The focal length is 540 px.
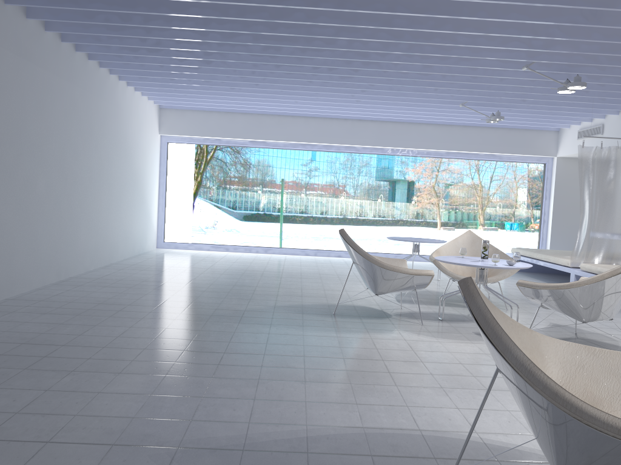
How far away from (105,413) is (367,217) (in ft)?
30.3

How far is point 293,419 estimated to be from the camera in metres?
2.41

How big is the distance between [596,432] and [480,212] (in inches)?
412

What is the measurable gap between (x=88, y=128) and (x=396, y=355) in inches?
182

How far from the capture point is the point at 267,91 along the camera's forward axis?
757cm

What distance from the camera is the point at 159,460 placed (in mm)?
1972

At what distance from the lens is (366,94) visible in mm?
7262

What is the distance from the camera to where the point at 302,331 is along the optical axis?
4040mm

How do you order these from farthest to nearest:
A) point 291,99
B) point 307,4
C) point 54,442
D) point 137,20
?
point 291,99
point 137,20
point 307,4
point 54,442

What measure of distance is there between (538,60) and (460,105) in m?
2.27

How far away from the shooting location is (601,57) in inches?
205

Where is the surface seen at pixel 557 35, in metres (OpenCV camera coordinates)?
(2.07, -1.65, 4.50)

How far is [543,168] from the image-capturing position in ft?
37.1

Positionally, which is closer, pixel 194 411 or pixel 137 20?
pixel 194 411

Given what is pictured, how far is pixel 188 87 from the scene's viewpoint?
7546 millimetres

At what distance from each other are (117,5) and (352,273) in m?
4.50

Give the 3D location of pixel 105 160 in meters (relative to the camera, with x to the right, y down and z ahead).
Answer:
(-2.61, -0.92, 6.83)

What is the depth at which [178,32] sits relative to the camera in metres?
5.11

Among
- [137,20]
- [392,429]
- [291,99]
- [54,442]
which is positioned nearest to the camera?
[54,442]

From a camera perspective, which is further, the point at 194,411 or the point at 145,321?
the point at 145,321

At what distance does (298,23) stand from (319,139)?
4.62 m

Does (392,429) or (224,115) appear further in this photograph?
(224,115)

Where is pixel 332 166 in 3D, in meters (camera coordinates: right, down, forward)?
(0.46, -1.37, 11.20)
